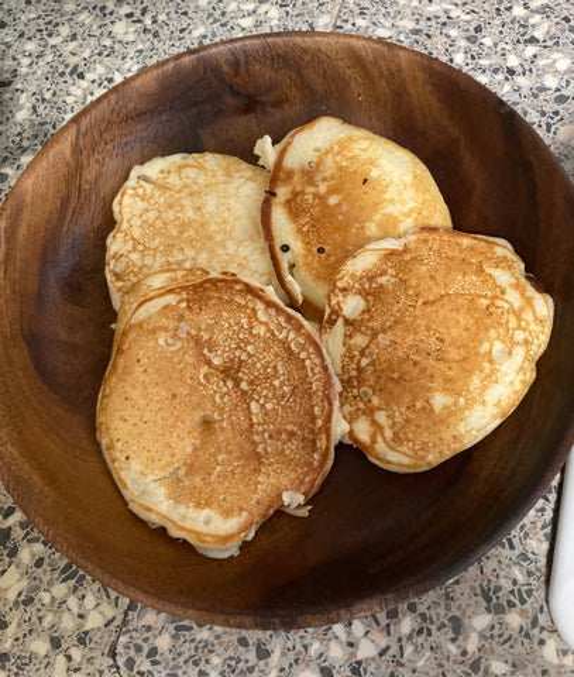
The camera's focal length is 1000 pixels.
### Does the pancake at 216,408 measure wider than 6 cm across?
Yes

